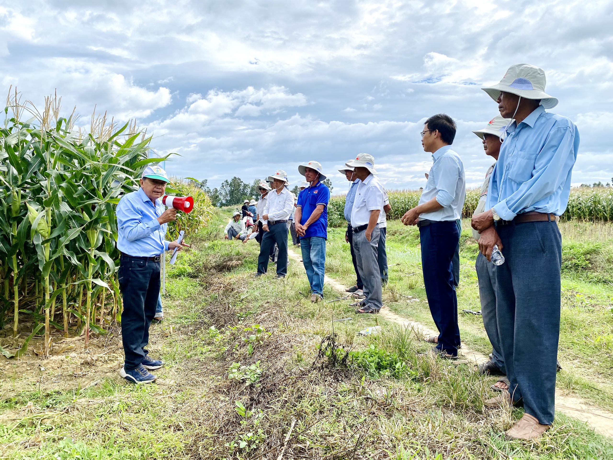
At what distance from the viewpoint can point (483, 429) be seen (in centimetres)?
255

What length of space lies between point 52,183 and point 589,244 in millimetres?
10417

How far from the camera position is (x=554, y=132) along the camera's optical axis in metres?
2.54

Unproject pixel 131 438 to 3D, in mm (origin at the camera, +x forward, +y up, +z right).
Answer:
(2814, -1474, -1237)

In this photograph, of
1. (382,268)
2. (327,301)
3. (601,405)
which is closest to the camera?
(601,405)

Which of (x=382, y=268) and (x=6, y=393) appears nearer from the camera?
(x=6, y=393)

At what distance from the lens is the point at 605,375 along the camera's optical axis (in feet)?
12.2

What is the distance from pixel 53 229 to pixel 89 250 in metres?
0.41

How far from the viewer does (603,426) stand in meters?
2.79

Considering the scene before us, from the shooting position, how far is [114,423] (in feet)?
9.96

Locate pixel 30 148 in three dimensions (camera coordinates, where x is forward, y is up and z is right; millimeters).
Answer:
(4426, 909, -3071)

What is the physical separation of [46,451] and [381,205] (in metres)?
4.51

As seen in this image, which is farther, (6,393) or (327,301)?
(327,301)

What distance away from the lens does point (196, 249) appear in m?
12.9

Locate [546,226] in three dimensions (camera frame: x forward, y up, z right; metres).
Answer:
(2.55, 0.02, 1.53)

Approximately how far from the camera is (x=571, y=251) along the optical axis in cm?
897

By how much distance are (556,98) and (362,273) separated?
380 centimetres

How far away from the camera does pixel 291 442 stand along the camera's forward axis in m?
2.53

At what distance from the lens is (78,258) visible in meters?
4.59

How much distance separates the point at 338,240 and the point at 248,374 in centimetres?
1195

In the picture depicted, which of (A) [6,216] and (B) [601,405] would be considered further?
(A) [6,216]

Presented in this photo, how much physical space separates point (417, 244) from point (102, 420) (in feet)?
41.5

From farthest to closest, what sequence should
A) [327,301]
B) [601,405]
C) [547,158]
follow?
[327,301], [601,405], [547,158]
